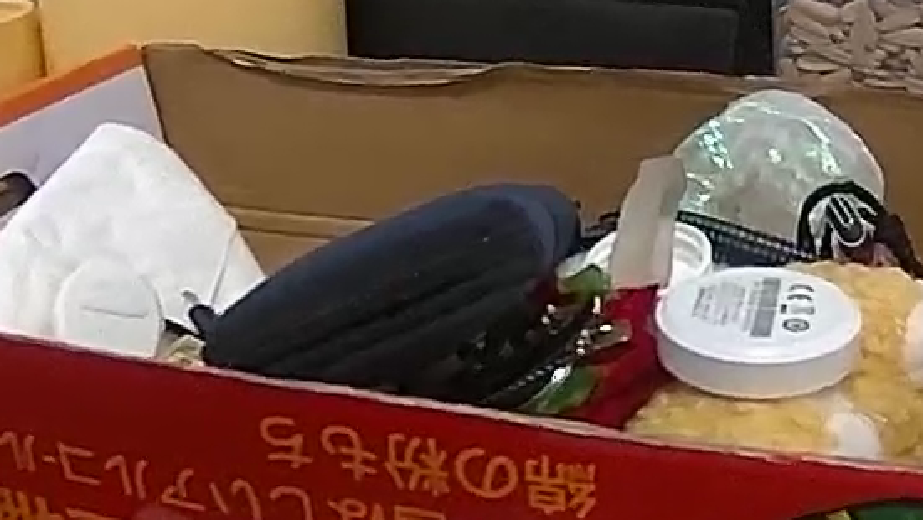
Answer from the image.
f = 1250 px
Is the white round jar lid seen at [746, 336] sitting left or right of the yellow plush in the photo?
left
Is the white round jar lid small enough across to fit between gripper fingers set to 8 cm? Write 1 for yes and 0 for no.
1
